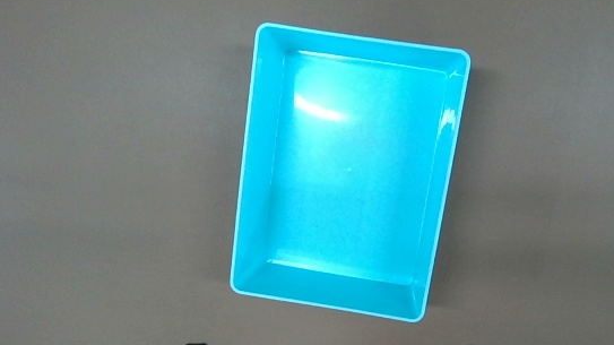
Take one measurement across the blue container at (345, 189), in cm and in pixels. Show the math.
True span ≈ 32.4 cm
Edge pixels: (327, 307), (364, 38)
Apparent span = √((364 − 327)² + (307 − 38)²) = 272 px
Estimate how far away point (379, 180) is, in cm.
60.6
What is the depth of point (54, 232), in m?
0.640
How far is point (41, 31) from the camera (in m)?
0.594
